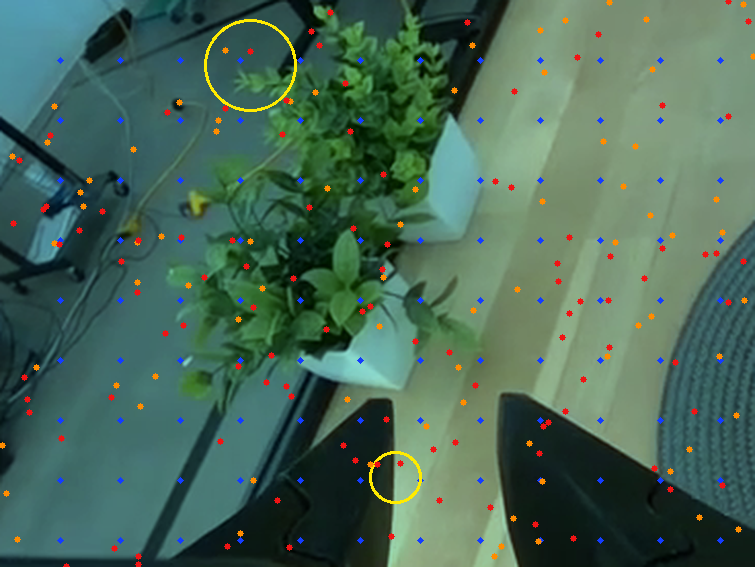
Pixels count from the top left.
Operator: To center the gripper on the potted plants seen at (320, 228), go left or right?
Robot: Left
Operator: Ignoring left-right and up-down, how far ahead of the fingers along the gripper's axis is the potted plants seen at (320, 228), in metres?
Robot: 0.281 meters
